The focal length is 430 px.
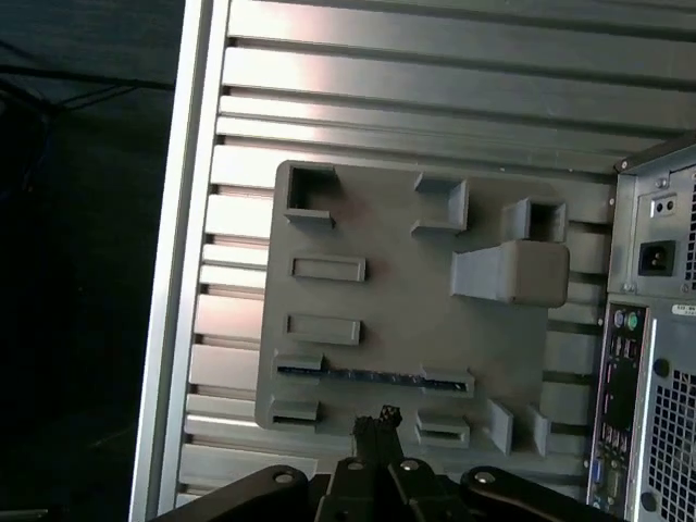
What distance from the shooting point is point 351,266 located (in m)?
0.320

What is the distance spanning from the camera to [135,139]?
44.87 inches

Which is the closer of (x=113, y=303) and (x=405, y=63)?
(x=405, y=63)

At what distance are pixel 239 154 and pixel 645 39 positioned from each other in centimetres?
33.3

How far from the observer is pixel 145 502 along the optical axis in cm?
33.7

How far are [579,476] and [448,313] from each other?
0.537ft

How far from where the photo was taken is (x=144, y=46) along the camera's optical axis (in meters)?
1.146

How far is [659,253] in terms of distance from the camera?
29.2 centimetres

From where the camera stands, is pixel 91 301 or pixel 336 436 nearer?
pixel 336 436

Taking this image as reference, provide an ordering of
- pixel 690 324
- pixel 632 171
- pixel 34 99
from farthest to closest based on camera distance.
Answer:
pixel 34 99 → pixel 632 171 → pixel 690 324

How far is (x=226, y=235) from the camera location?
0.342 metres

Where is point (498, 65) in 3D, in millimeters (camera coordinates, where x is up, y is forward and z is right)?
(159, 339, 121)

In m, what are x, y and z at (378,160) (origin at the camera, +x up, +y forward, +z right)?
(0.084, 0.338, 0.026)

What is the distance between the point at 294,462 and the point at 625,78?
39.7 centimetres

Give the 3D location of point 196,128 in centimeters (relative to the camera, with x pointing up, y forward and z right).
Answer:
(11.1, 34.6, -12.1)

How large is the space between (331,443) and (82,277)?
106.8 centimetres

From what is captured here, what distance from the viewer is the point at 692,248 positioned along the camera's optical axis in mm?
267

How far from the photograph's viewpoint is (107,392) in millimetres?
1132

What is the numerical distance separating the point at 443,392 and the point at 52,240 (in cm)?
120.9

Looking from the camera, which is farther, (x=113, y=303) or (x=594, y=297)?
(x=113, y=303)

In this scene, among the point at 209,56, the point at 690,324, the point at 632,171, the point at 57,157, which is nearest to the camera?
the point at 690,324

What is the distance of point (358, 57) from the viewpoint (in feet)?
1.133

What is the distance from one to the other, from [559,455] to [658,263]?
161 millimetres
